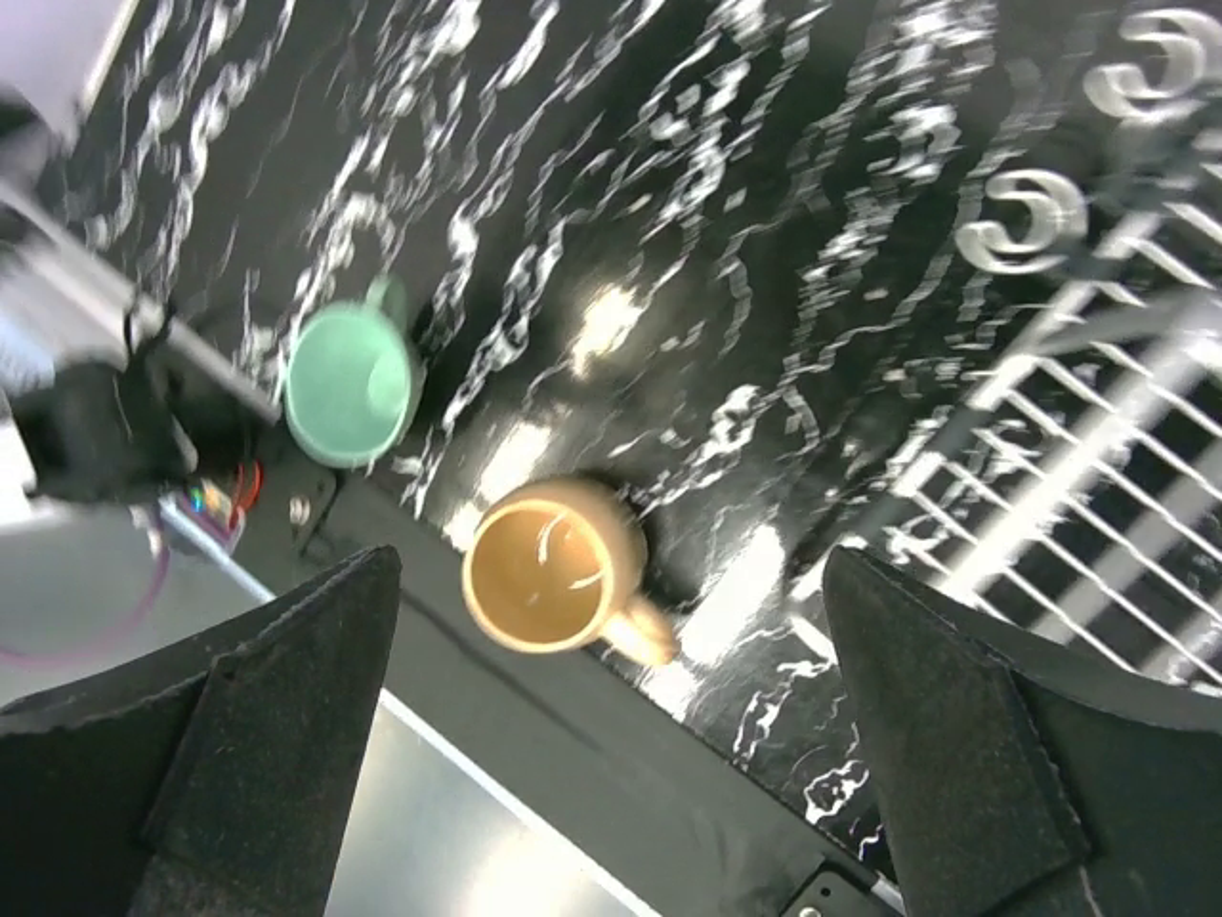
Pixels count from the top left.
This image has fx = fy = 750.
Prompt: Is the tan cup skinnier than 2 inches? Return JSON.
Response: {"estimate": false}

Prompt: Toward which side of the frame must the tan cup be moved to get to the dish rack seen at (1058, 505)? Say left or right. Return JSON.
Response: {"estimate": "right"}

